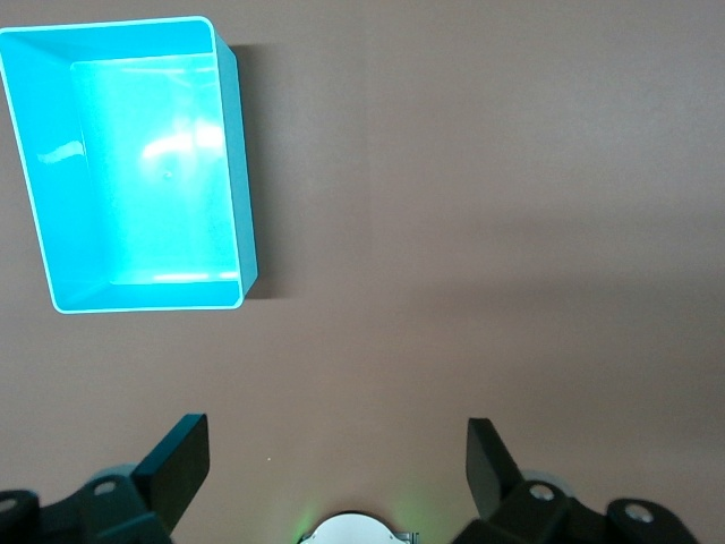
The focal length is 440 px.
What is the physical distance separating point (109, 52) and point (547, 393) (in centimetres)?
75.3

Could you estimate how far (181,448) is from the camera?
5.12 inches

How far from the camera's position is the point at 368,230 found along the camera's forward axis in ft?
1.979

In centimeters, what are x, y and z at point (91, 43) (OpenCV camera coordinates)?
(-32.4, -27.5, 51.4)

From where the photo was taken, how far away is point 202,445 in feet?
0.479

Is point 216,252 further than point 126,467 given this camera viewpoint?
No

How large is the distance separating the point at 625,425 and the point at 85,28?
874mm

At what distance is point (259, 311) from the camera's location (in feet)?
2.084

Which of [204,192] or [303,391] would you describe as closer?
[204,192]

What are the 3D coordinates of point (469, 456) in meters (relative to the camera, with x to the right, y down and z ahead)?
(0.035, 0.061, 0.149)

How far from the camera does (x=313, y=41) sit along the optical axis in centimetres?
55.0

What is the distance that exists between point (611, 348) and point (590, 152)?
27.9cm

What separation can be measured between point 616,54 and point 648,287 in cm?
30.9

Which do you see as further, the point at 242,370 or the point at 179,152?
the point at 242,370

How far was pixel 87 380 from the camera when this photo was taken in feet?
2.205

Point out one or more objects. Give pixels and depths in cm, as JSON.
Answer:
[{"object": "bin", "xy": [235, 170], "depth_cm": 53.8}]

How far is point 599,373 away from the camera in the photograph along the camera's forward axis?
63.9 centimetres

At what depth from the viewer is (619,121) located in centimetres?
55.9
